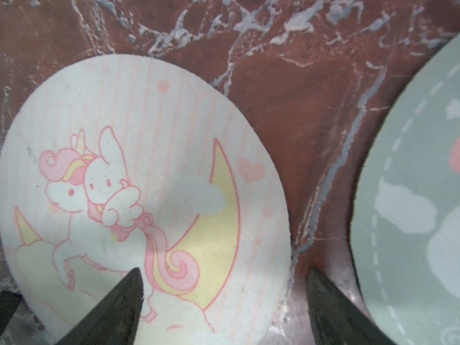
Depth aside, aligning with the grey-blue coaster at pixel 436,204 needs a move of 87 millimetres right and 37 millimetres up.
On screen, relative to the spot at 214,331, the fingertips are higher.
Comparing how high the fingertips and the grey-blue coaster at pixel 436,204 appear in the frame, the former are lower.
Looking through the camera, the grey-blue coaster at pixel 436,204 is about 82 millimetres away.
